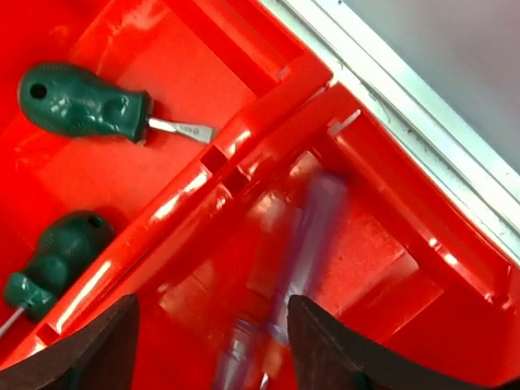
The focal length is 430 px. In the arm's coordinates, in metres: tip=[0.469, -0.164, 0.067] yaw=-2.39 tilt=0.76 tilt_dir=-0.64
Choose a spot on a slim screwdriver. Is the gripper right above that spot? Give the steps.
Slim screwdriver: at (278, 314)
Going straight down, the gripper lands at: (236, 272)
Offset right in the image: about 0.022 m
Offset up in the image: about -0.016 m
Image right, in the arm's axes = (cos(yaw), sin(yaw)) = (cos(-2.39), sin(-2.39)) = (-0.731, -0.683)
Image up, in the arm's axes = (-sin(yaw), cos(yaw)) = (0.683, -0.731)
Move = offset right * image right + offset up * image up = 0.022 * (-0.731, -0.683) + (-0.016) * (0.683, -0.731) = (-0.027, -0.003) m
New position = tip + move = (0.469, -0.164) + (-0.027, -0.003) = (0.442, -0.167) m
Length of the move = sqrt((-0.027)^2 + (-0.003)^2) = 0.027 m
Lined up (within 0.02 m)? 0.027 >= 0.02, so no
